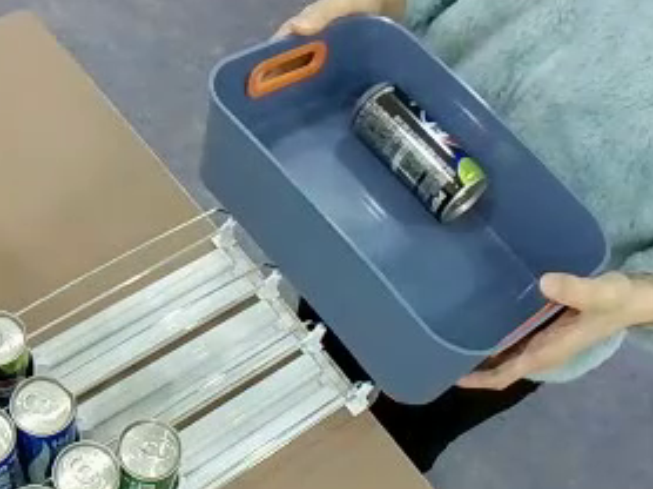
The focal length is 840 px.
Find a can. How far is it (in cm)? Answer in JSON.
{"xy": [445, 177], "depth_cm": 66.2}
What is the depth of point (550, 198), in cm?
64.5
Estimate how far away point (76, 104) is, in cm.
97.0
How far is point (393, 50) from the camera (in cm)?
69.4
